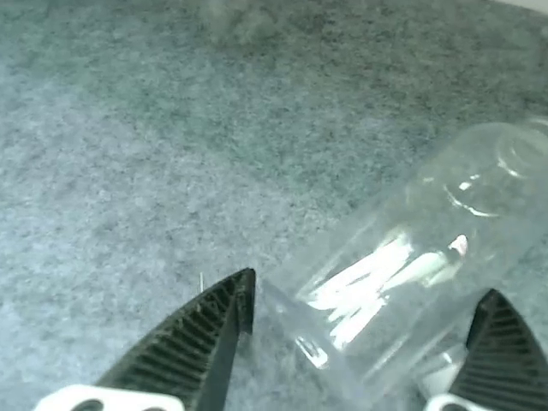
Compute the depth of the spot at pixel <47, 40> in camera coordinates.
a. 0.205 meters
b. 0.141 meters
a
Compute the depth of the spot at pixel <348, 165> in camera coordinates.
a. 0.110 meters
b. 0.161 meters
b
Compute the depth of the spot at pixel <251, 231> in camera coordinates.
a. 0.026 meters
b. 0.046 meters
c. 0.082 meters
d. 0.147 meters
d
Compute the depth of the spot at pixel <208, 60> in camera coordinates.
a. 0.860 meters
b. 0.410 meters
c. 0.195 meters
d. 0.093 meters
c
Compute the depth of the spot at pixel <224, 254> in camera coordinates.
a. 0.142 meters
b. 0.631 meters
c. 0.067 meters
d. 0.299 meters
a
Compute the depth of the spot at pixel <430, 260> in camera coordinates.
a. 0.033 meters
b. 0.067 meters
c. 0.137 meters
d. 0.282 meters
c
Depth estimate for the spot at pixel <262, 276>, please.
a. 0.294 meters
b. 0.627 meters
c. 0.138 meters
c
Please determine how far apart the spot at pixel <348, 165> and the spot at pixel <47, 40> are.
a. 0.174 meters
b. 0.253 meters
a
